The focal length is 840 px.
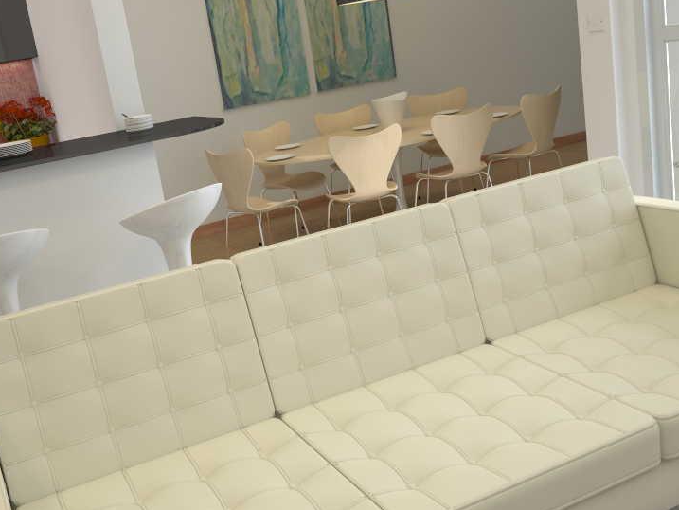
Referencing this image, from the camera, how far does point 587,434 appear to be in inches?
86.8

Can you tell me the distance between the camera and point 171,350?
2.42 metres

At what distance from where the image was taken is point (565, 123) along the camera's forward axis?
29.2 feet

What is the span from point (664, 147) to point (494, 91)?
3614 millimetres

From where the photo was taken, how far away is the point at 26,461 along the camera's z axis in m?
2.23

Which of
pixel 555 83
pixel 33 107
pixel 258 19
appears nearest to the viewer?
pixel 33 107

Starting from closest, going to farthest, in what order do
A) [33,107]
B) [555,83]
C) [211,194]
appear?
[211,194] < [33,107] < [555,83]

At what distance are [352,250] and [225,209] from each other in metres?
4.73

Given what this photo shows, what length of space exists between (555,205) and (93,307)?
1.66m

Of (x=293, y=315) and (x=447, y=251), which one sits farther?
(x=447, y=251)

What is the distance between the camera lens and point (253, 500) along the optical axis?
2.10m

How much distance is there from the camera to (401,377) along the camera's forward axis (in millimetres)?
2680

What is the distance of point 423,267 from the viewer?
9.16 ft

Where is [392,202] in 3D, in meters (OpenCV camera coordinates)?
(0.47, -0.47, 7.44)

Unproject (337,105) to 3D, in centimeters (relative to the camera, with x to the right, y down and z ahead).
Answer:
(-2, -136, 762)

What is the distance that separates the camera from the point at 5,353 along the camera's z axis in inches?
88.2

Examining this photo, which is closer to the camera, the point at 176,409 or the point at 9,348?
the point at 9,348

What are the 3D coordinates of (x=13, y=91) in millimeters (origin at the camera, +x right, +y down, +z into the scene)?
(-2510, -1260, 6313)

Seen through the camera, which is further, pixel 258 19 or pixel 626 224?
pixel 258 19

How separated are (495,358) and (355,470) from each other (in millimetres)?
757

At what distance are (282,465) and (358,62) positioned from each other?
231 inches

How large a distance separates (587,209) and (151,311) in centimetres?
163

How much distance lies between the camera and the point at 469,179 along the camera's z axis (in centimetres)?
792
